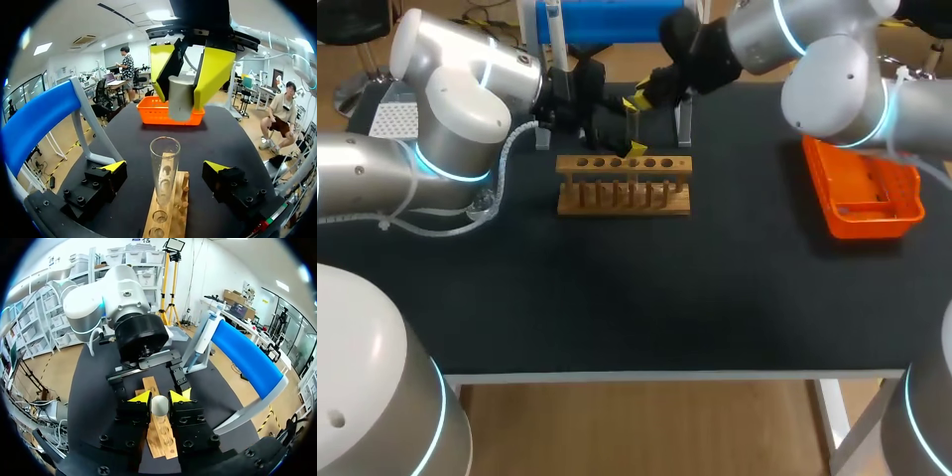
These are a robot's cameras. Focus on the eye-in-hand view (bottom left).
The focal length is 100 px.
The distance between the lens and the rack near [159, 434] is 18.6 centimetres.
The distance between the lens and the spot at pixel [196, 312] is 259.9 centimetres.
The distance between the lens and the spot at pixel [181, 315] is 253.1 centimetres.
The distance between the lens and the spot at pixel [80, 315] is 16.6 centimetres.
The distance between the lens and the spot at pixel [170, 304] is 184.2 centimetres.
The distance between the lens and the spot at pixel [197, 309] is 253.2 centimetres.
